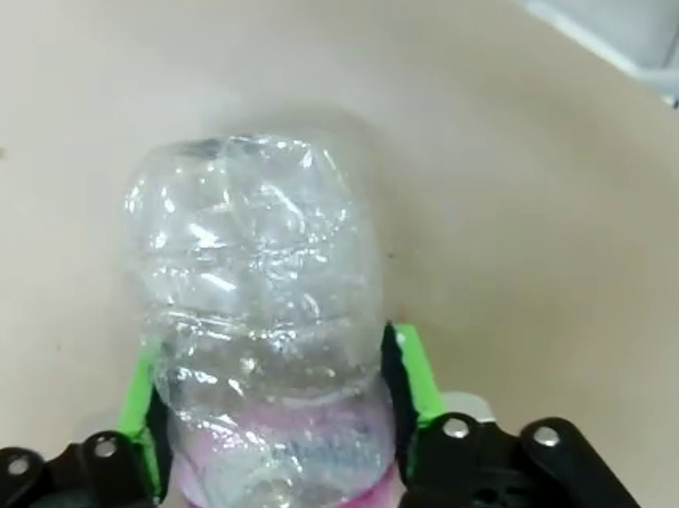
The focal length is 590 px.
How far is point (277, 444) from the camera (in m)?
0.126
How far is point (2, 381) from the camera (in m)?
0.182
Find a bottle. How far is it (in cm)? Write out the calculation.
Position in the image: (250, 229)
Edge pixels: (157, 357), (381, 337)
Apparent size = √((381 − 157)² + (357 − 337)²) = 225 px
Physical size ≈ 5.3 cm
Distance from the camera = focal length × physical size / apparent size = 590 × 5.3 / 225 = 13.9 cm
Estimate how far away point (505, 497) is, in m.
0.094
